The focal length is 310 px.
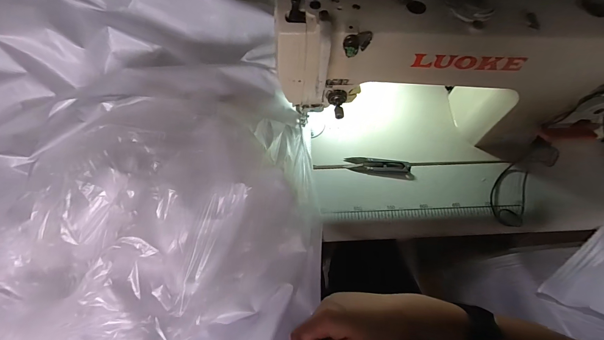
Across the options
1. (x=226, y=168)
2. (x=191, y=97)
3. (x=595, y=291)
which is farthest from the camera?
(x=595, y=291)

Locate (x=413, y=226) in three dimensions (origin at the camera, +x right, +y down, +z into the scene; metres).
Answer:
(0.171, 0.087, 0.471)

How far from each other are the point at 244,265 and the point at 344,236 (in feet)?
0.512

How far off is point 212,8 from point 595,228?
2.423 ft

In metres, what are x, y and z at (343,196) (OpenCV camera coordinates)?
(0.064, 0.040, 0.471)

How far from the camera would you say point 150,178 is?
1.127 ft

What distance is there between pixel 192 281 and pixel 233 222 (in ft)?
0.287

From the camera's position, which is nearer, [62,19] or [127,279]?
[127,279]

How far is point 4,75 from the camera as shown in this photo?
0.426 metres

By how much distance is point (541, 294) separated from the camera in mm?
591

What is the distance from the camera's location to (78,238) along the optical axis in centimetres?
33.8

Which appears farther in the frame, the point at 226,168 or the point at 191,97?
the point at 191,97

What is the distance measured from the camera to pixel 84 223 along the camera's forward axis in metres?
0.338

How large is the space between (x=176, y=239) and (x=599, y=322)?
723 mm

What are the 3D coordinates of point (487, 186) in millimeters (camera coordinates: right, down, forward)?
(300, 26, 497)

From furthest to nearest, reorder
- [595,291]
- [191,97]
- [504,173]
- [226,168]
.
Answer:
[595,291], [504,173], [191,97], [226,168]

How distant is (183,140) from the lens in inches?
14.60

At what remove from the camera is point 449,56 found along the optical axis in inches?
13.24

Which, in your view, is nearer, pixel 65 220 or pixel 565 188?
pixel 65 220

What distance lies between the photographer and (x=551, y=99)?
0.449m

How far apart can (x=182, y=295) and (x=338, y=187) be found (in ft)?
0.846

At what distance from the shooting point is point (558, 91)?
442 mm

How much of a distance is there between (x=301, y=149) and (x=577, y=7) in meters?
0.366
